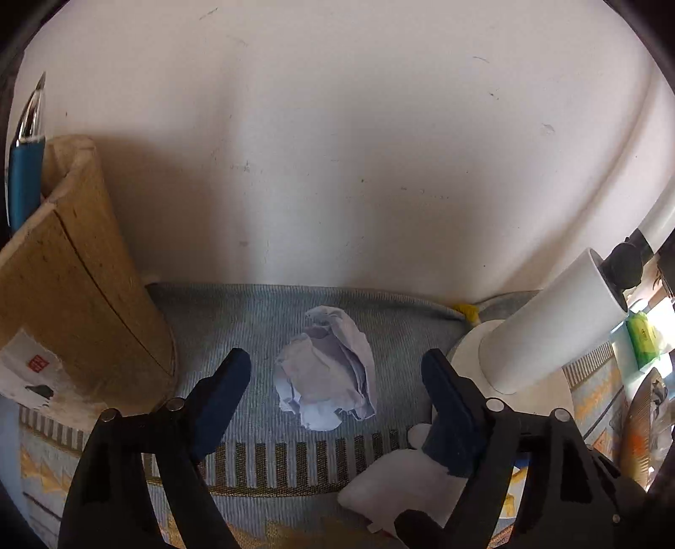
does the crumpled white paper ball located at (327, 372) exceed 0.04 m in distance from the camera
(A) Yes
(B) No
A
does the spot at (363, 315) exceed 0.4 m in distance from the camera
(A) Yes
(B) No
B
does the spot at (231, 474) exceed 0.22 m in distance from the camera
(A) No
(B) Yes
A
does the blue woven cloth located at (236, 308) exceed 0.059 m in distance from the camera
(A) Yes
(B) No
A
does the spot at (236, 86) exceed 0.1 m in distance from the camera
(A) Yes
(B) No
B
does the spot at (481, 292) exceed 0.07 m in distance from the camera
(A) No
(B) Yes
B
